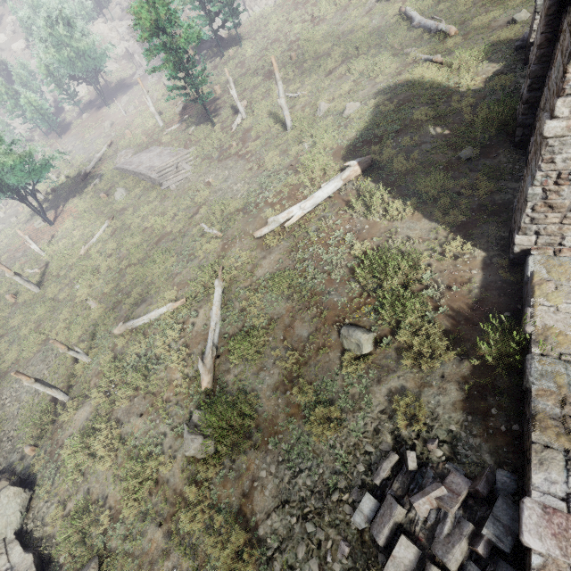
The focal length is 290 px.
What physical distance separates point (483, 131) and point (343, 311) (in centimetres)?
840

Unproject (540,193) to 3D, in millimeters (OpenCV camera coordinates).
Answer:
(5092, -1846, 5707)

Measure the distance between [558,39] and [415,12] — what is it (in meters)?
15.0

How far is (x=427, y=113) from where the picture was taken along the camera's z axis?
11516 mm

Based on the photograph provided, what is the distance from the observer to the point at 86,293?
17156 mm

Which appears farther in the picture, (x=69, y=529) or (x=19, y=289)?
(x=19, y=289)

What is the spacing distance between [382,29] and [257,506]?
26379mm

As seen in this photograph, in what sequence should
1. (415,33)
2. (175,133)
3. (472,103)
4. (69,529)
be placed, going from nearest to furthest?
(69,529), (472,103), (415,33), (175,133)

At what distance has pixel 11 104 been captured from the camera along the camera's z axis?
55156 mm

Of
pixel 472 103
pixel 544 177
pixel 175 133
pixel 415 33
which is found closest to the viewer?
pixel 544 177

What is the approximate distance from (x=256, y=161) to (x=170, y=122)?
2026 cm

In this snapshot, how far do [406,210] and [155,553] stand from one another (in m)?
12.2

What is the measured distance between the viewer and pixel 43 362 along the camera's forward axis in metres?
15.0

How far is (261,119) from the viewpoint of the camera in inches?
790

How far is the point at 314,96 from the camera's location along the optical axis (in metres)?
18.6

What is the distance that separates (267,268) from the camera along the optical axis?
36.2 ft

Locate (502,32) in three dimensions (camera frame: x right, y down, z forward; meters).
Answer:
(9.74, -11.34, 12.80)

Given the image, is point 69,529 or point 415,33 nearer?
point 69,529

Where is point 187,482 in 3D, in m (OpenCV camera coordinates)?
(-2.71, 5.46, 7.93)

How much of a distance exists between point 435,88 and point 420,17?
864 cm

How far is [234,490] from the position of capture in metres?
7.23

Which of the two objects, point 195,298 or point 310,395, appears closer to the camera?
point 310,395

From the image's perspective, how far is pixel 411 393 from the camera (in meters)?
6.64
